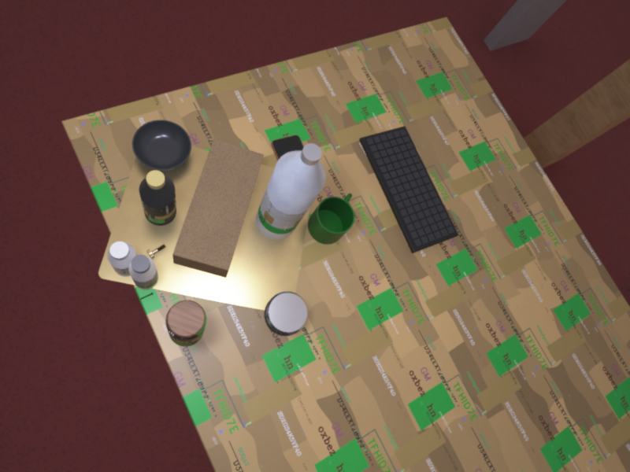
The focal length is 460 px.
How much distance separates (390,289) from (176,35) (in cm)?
149.6

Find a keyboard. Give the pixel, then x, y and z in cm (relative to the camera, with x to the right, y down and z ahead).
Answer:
(408, 189), at (22.0, -11.0, 108.0)

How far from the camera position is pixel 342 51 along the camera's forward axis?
1.18 m

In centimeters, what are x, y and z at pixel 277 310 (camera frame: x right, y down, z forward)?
(-7.3, 14.5, 89.2)

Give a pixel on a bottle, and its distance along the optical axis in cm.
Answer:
(158, 198), 80.9 cm

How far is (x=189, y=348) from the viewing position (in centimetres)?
86.5

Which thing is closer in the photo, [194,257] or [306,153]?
[306,153]

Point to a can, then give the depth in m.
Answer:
(286, 313), 0.895 m

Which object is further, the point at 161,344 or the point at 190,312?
the point at 161,344

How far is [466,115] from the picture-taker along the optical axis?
4.003 feet

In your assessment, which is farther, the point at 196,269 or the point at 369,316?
the point at 369,316

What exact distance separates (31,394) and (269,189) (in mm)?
1116

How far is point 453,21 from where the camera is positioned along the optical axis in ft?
7.69

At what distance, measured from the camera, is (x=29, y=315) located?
4.754 feet

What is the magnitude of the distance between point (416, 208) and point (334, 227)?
0.21m

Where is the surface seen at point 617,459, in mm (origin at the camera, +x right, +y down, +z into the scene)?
(672, 499, 1022)

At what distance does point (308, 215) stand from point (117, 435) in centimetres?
97.1

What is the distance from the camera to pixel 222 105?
104.1 cm

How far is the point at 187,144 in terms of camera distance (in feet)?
3.16

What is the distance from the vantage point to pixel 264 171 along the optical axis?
1.01 meters
